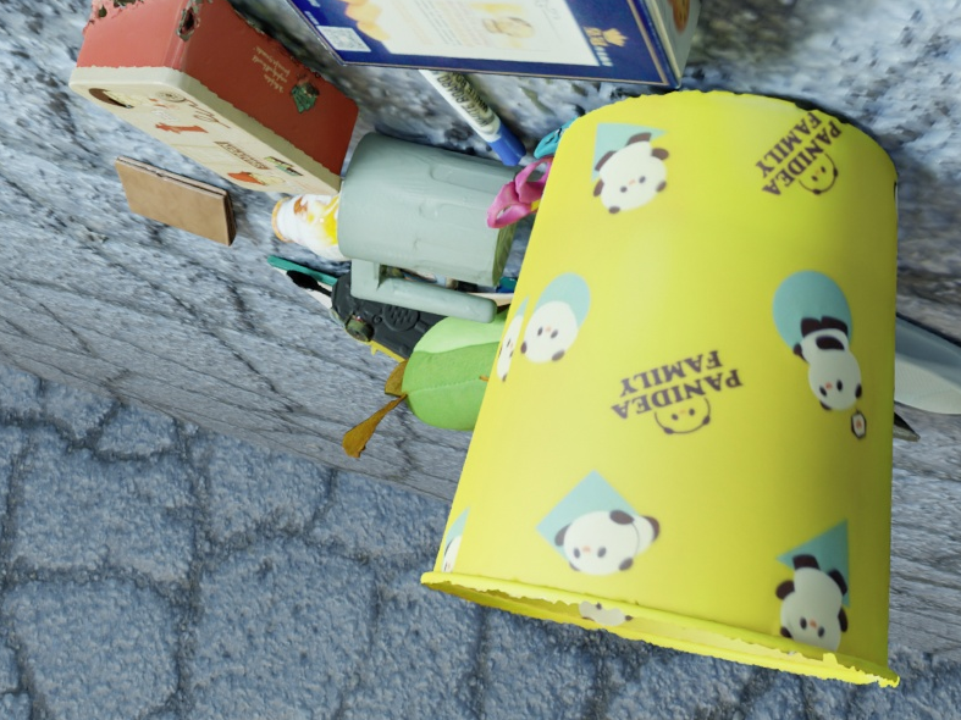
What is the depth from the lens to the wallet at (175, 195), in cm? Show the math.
Opposite edges: (121, 182), (235, 221)
Actual size across the line of sight ≈ 10.7 cm
Apparent size = √((235 − 121)² + (221 − 182)²) = 120 px
Focal length ≈ 1120 px
Distance from the camera = focal length × actual size ÷ apparent size = 1120 × 10.7 ÷ 120 = 99.9 cm
